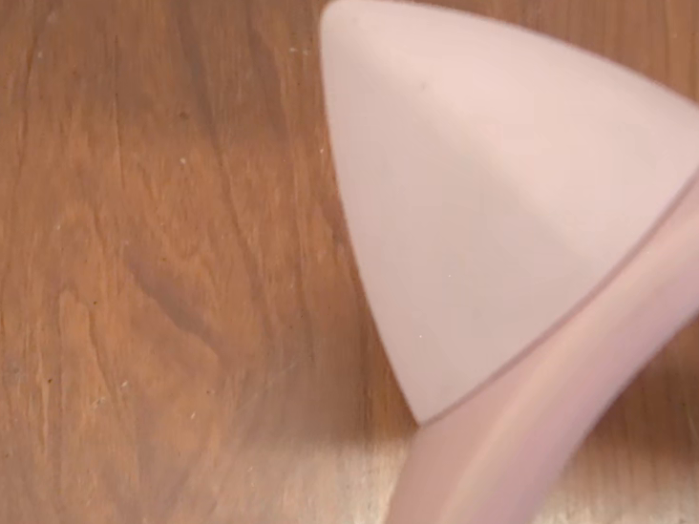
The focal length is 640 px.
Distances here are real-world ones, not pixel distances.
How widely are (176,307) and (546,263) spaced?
156 mm

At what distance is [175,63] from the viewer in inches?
7.50

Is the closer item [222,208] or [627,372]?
[627,372]

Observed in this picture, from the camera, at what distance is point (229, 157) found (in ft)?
0.64

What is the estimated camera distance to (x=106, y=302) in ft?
0.66

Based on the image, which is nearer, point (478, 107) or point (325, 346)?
point (478, 107)

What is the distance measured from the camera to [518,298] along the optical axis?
6.5 centimetres

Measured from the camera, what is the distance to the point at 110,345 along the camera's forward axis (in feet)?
0.67

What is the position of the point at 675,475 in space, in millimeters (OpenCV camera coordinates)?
(105, 64, 200)

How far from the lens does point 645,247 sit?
0.06 m

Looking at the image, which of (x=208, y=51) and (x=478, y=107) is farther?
(x=208, y=51)

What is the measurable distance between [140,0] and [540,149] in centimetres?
15.7

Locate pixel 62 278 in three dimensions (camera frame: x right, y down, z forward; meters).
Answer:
(-0.085, 0.005, 0.202)

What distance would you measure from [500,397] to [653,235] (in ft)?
0.07

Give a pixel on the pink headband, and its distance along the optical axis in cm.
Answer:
(453, 509), 6.5 cm

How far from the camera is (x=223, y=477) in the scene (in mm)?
208

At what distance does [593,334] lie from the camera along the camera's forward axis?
61 millimetres

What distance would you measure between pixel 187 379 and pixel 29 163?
7.5 centimetres
